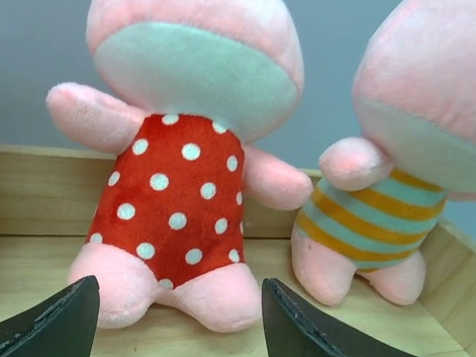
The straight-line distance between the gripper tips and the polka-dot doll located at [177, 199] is 4.8 cm.
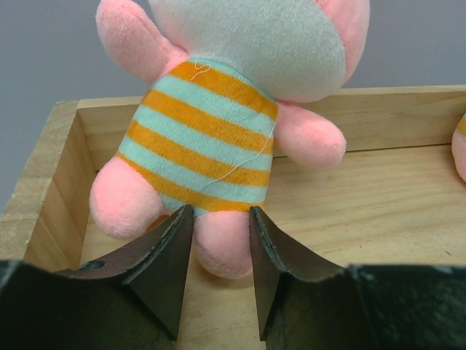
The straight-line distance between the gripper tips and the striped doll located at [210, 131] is 4.2 cm.
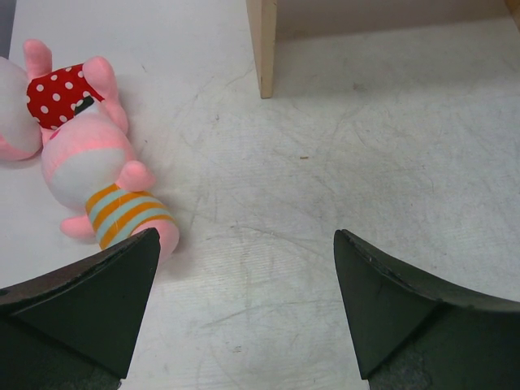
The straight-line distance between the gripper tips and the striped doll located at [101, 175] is 21.5 cm.
